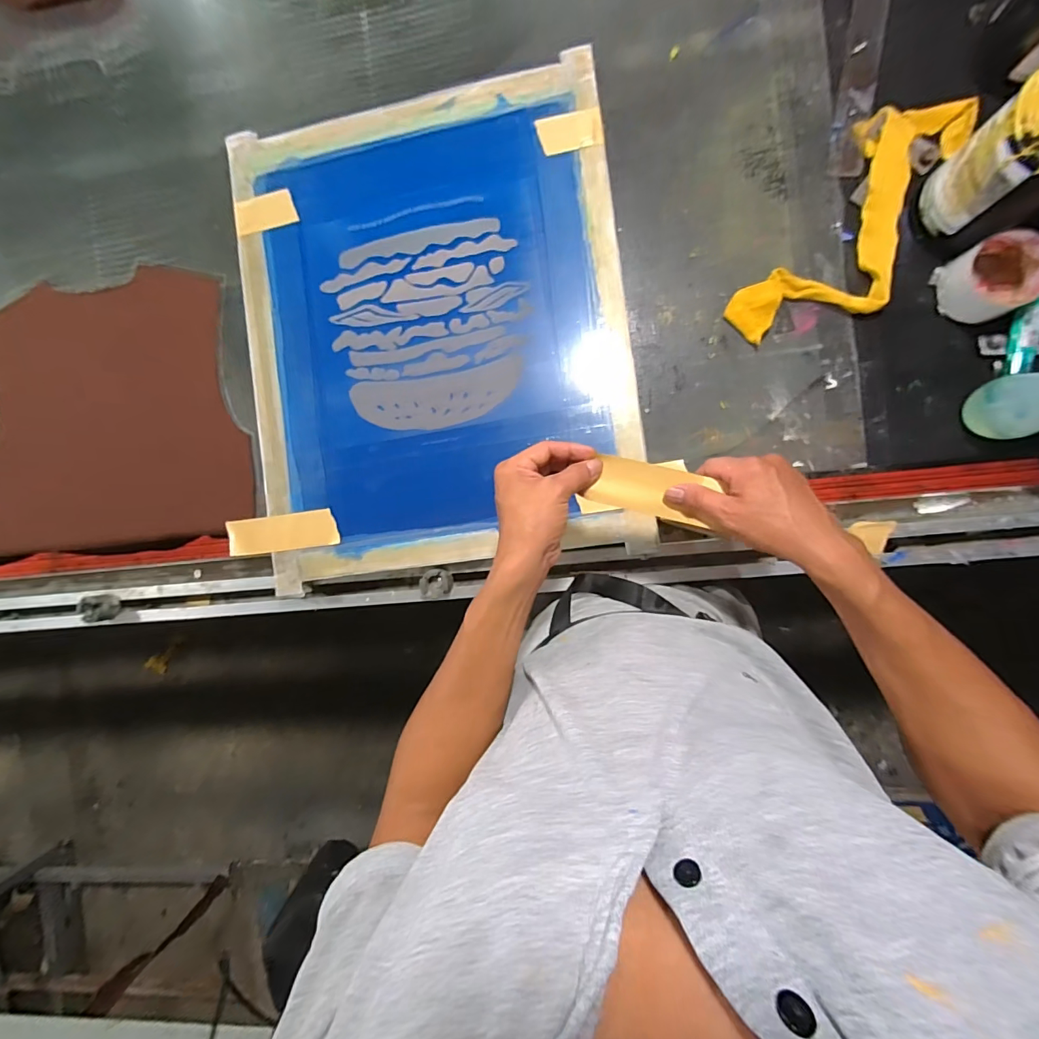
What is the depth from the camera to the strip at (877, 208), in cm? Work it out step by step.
Opposite edges: (930, 107), (757, 345)
True size across the line of sight ≈ 35.2 cm
Size in the image = √((930 − 757)² + (345 − 107)²) = 294 px
Focal length ≈ 450 px
Depth = focal length × true size ÷ size in the image = 450 × 35.2 ÷ 294 = 53.9 cm
